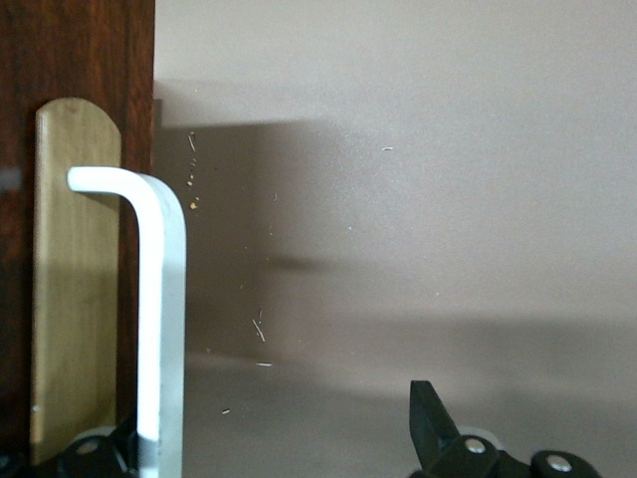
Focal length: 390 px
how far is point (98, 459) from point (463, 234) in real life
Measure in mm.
About 210 mm apart.
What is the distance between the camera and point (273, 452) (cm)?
Point (273, 452) sits about 27.3 cm away.
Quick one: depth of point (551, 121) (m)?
I'd estimate 0.223 m.
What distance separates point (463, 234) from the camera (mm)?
Estimated at 237 mm.
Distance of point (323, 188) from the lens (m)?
Depth: 0.258 m.
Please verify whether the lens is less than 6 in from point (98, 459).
yep
